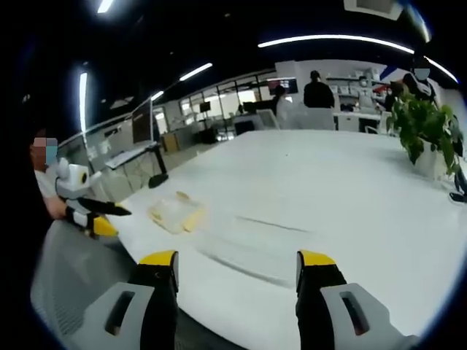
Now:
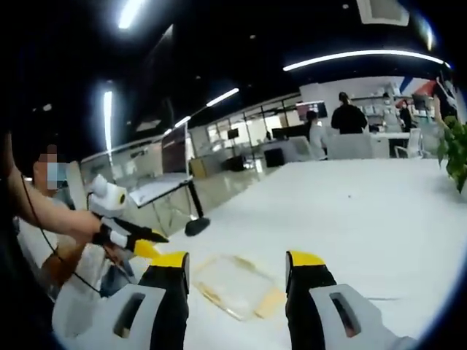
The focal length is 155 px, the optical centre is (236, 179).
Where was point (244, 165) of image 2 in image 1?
[216, 137]
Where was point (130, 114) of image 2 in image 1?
[105, 93]
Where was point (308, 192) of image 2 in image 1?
[252, 152]
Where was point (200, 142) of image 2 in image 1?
[172, 116]
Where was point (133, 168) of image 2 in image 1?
[108, 146]
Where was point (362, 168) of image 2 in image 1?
[313, 135]
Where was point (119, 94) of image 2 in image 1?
[94, 74]
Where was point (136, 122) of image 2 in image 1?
[110, 100]
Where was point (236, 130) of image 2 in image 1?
[208, 103]
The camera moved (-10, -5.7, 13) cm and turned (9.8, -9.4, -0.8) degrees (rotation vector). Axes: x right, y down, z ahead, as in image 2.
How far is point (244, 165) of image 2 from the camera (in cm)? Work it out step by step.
Same point in image 1: (216, 137)
Lens distortion: small
With the camera's turn undone = (216, 137) rotated by (-9.8, 9.4, 0.8) degrees = (242, 165)
Parallax in x = 242 − 244 = -2 px, too small to triangulate
Depth by eye ≈ 521.9 cm
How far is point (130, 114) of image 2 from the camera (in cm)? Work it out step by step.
Same point in image 1: (105, 93)
Lens distortion: too large to triangulate
Depth by eye ≈ 334.5 cm
